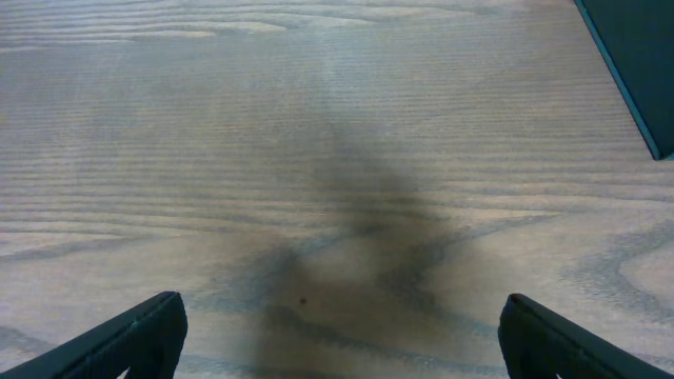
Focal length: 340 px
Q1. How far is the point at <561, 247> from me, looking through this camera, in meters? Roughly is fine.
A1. Along the camera's viewing axis, the point at <561, 247> is 0.20 m out.

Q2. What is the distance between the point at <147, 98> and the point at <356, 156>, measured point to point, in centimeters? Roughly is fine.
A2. Measured in 3D, the distance from the point at <147, 98> to the point at <356, 156> is 17 cm.

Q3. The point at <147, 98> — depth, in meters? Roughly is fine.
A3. From the viewpoint of this photo, the point at <147, 98> is 0.27 m away.

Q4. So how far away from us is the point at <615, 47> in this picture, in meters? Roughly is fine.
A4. From the lens, the point at <615, 47> is about 0.25 m away.

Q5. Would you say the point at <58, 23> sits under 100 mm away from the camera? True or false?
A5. False

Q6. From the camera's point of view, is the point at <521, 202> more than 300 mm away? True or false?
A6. False

